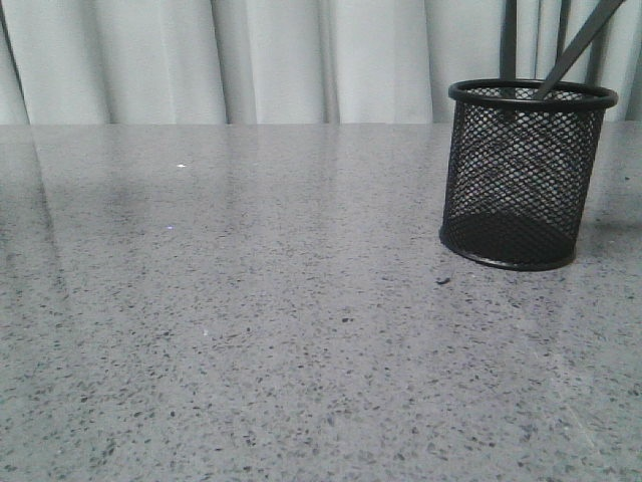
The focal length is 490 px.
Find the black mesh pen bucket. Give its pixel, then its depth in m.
(521, 151), 0.261 m
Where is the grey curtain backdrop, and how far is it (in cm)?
(62, 61), 63.7 cm
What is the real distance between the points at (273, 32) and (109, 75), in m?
0.247
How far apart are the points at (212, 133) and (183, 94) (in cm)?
6.1
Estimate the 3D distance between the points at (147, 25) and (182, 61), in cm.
8.8
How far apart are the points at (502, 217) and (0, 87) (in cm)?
66.9
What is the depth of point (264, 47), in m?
0.632
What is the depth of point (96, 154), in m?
0.690
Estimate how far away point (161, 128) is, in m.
0.711
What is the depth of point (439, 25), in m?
0.675
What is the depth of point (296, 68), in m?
0.647
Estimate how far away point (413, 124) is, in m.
0.669
